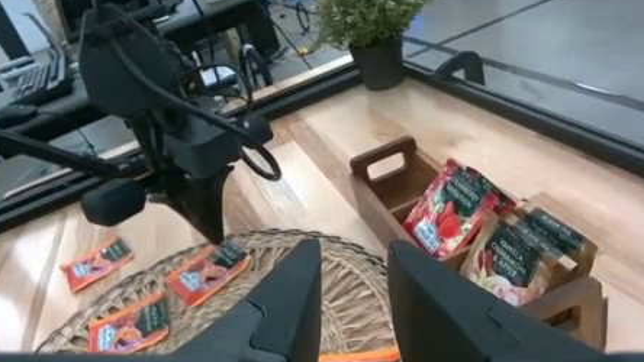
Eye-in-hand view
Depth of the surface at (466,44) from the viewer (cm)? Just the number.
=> 325.5
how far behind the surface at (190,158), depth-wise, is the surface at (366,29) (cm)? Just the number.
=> 28.0
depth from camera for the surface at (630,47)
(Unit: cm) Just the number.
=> 256.0
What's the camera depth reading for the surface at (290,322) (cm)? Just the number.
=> 6.7
